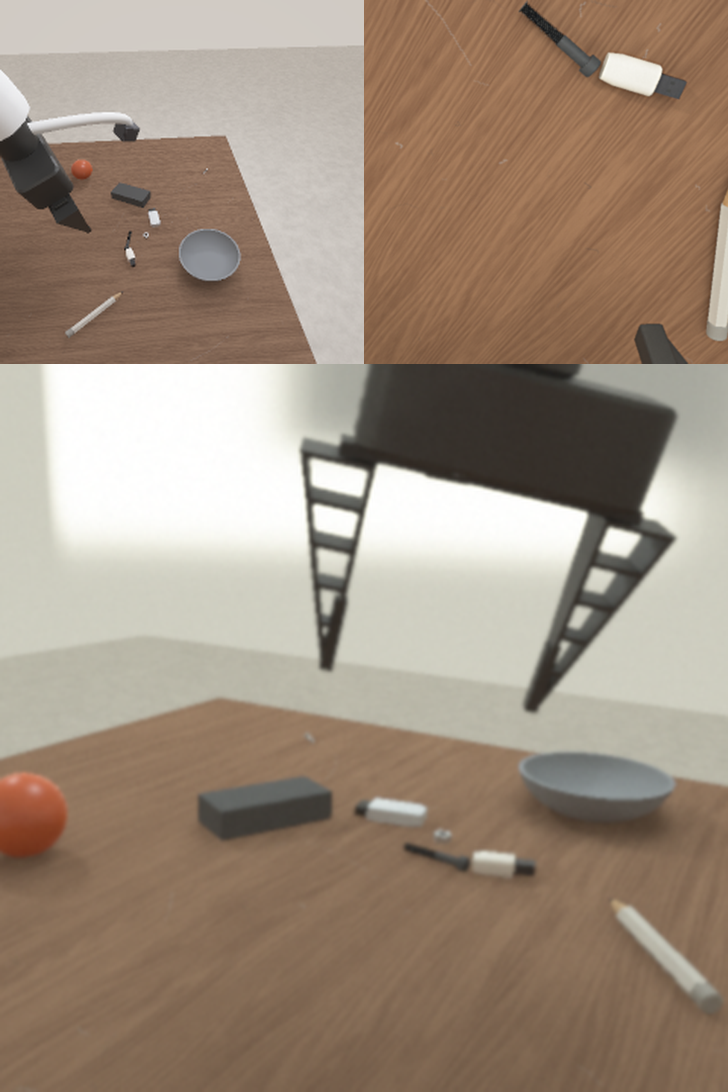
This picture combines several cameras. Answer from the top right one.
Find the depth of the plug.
Somewhere near 7.8 in.
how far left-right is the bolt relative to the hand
Approximately 1.7 in right.
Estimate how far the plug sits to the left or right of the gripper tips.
2.9 in right to line up with the plug.
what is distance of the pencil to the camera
Maybe 9.0 in.
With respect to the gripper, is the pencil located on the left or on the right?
That's right.
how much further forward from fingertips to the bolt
It's 4.7 in.
